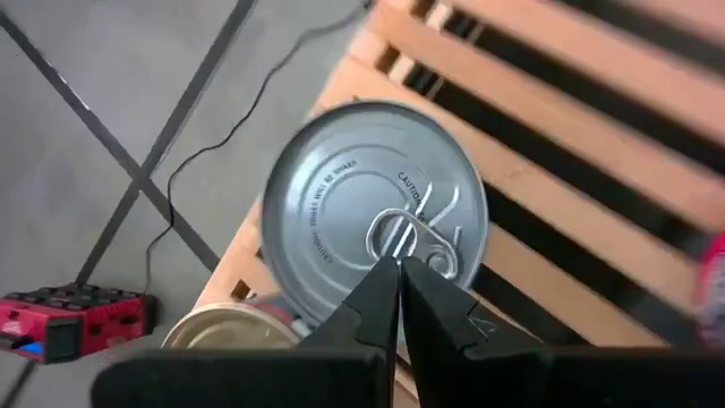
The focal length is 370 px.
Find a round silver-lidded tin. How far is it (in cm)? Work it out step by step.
Location: (370, 160)
Edges: (262, 231), (479, 178)
Apparent span = √((479 − 262)² + (231 − 178)²) = 223 px
Real span ≈ 7.5 cm
Distance = focal length × real span / apparent span = 370 × 7.5 / 223 = 12.4 cm
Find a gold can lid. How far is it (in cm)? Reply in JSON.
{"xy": [228, 326], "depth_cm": 14.9}
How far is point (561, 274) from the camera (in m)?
0.136
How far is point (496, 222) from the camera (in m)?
0.147
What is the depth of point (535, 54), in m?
0.145
